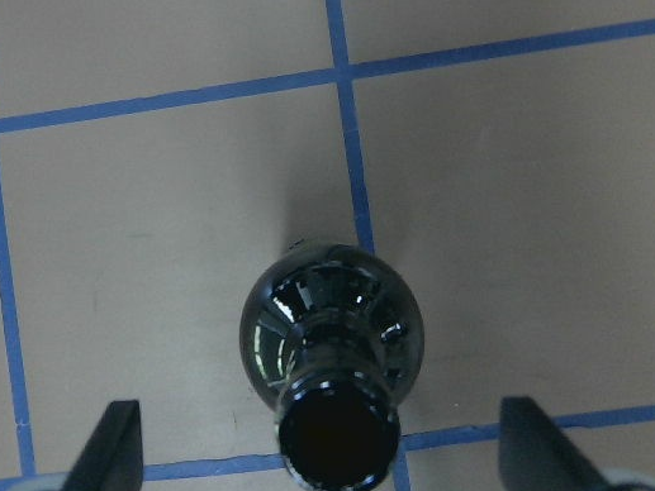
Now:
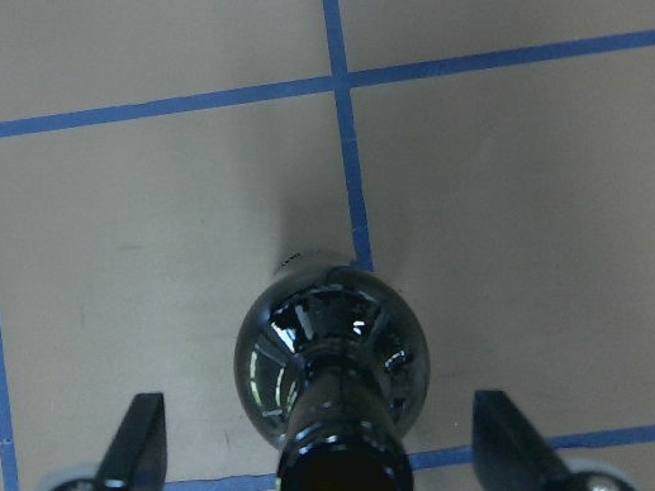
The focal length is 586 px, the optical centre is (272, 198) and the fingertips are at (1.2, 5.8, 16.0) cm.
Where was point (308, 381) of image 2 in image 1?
[306, 349]
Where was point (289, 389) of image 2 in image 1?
[289, 357]
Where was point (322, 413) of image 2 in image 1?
[317, 365]
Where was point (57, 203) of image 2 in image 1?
[71, 193]
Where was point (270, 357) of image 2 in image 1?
[272, 329]
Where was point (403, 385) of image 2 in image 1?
[398, 356]
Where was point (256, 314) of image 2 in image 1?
[259, 291]
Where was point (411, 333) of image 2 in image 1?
[407, 308]
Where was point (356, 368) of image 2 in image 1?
[353, 338]
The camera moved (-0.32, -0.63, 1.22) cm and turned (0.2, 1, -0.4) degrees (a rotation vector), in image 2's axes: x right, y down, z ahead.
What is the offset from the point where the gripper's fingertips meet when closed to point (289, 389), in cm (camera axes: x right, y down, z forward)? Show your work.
Same point in image 1: (289, 357)
Lens distortion: small
Without the rotation = (289, 357) rotated by (-0.2, -1, 0.4) degrees = (278, 359)
Disparity in y = 359 - 389 = -30 px
Pixels from centre = 359 - 198 = 161 px
Depth = (focal length * move down - pixels from centre * move ahead) / disparity = (586 * (-0.63) - 161 * 1.22) / (-30) = (-369.18 - 196.42) / (-30) = -565.6 / (-30) = 18.9 cm
Right of the camera = (x - centre x) * depth / focal length = (289 - 272) * 18.9 / 586 = 0.5 cm
Down from the camera = (y - centre y) * depth / focal length = (389 - 198) * 18.9 / 586 = 6.2 cm
Offset = (right, down, depth) - fingertips = (0.5, 6.2, 18.9) - (1.2, 5.8, 16.0) = (-0.7, 0.4, 2.9) cm
If I closed now, would that point be between the fingertips? no
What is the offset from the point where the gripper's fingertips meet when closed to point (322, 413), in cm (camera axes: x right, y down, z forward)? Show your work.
Same point in image 1: (317, 365)
Lens distortion: small
Without the rotation = (317, 365) rotated by (-0.2, -1, 0.4) degrees = (306, 367)
Disparity in y = 367 - 413 = -46 px
Pixels from centre = 367 - 198 = 169 px
Depth = (focal length * move down - pixels from centre * move ahead) / disparity = (586 * (-0.63) - 169 * 1.22) / (-46) = (-369.18 - 206.18) / (-46) = -575.36 / (-46) = 12.5 cm
Right of the camera = (x - centre x) * depth / focal length = (322 - 272) * 12.5 / 586 = 1.1 cm
Down from the camera = (y - centre y) * depth / focal length = (413 - 198) * 12.5 / 586 = 4.6 cm
Offset = (right, down, depth) - fingertips = (1.1, 4.6, 12.5) - (1.2, 5.8, 16.0) = (-0.1, -1.2, -3.5) cm
If I closed now, would that point be between the fingertips? maybe
